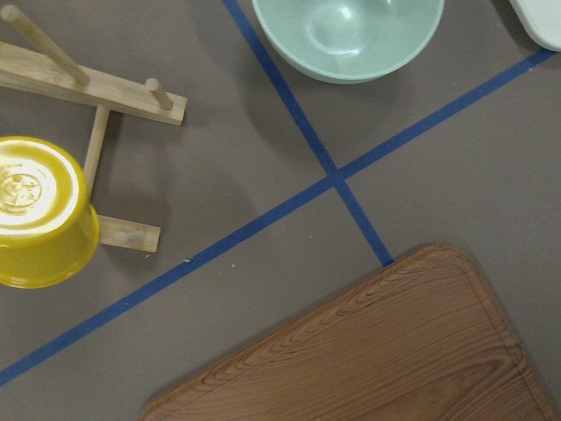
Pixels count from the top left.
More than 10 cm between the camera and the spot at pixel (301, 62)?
Yes.
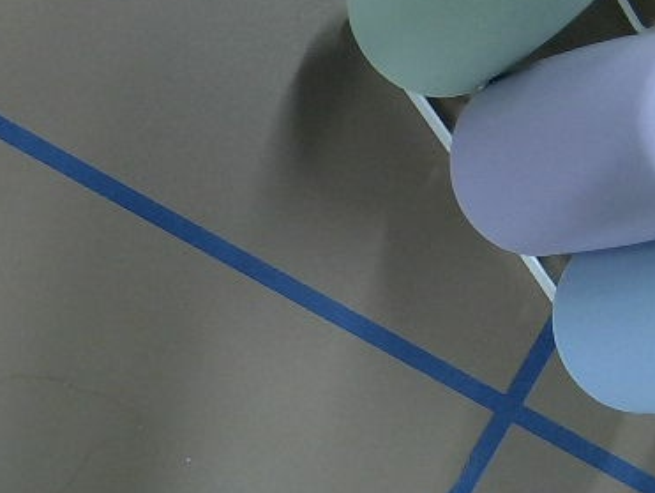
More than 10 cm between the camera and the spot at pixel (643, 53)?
Yes.
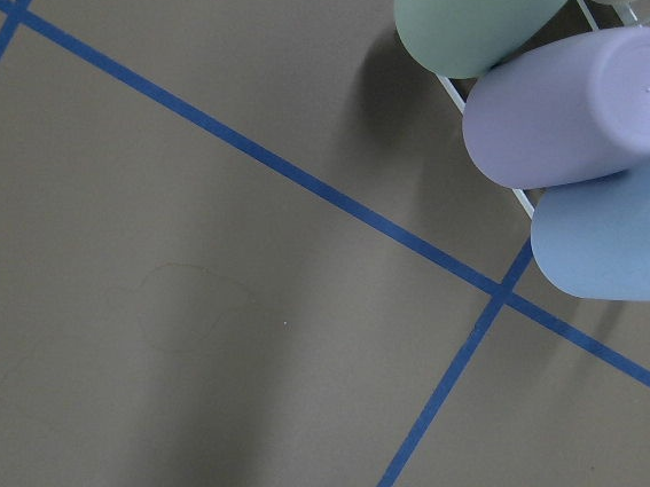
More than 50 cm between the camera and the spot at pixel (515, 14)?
No.
